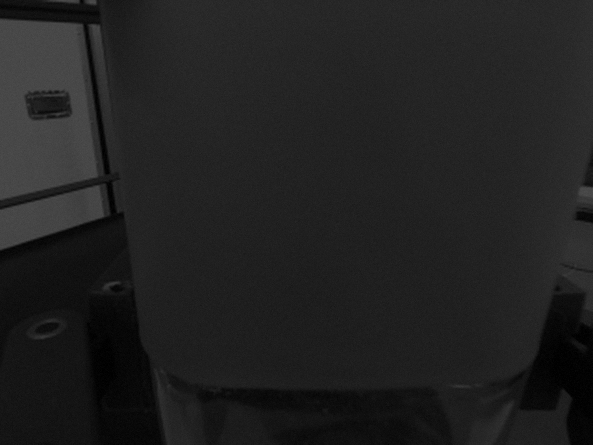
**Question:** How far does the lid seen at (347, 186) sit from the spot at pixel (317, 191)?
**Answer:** 0.004 m

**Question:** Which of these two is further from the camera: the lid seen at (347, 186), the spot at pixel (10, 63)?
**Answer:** the spot at pixel (10, 63)

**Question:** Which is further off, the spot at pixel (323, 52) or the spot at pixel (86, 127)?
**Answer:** the spot at pixel (86, 127)

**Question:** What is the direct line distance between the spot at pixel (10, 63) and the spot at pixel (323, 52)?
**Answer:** 1.771 m

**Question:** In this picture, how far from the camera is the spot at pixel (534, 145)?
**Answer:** 0.050 m

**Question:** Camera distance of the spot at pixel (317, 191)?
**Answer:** 0.051 m

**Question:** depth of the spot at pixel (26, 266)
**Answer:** 0.231 m

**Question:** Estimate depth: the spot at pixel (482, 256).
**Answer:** 0.055 m

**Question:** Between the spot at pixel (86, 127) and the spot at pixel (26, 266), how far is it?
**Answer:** 1.620 m

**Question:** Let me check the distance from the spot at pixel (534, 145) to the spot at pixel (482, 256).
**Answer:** 0.015 m

